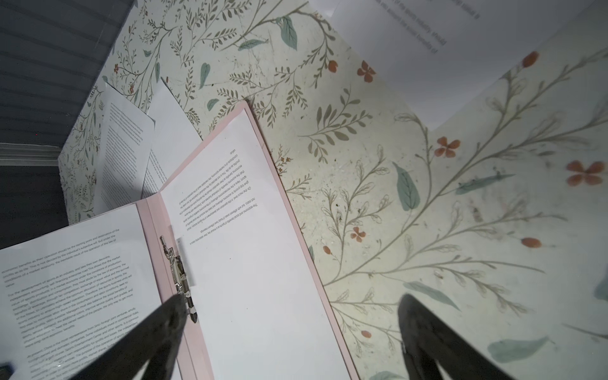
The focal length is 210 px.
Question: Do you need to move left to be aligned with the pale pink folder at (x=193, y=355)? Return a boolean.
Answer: True

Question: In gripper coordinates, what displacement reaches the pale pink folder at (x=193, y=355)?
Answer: 5.9 inches left, 10.7 inches down, 4.7 inches forward

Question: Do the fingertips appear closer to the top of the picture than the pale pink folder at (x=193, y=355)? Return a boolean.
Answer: True

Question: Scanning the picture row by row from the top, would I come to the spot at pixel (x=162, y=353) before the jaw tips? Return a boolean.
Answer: False

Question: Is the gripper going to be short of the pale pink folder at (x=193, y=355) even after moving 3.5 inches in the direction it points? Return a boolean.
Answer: True

